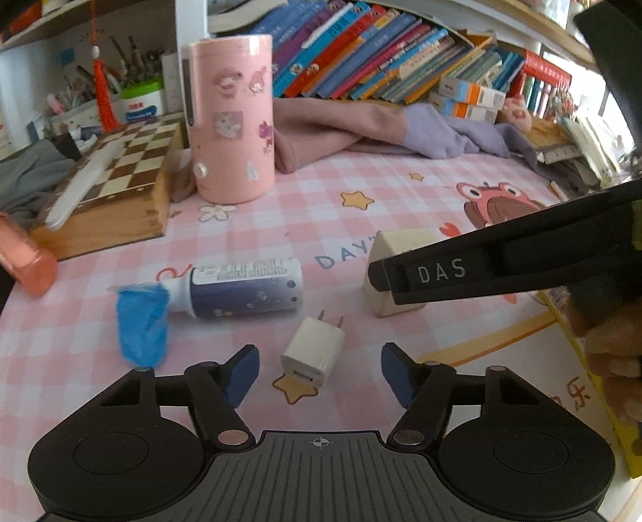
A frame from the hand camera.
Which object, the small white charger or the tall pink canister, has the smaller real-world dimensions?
small white charger
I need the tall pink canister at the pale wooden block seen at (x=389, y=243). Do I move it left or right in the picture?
right
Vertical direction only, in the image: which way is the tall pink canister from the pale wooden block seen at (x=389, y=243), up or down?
up
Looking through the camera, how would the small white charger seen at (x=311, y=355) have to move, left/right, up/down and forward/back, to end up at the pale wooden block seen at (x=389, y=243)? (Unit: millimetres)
45 to the right, then 60 up, then 23 forward
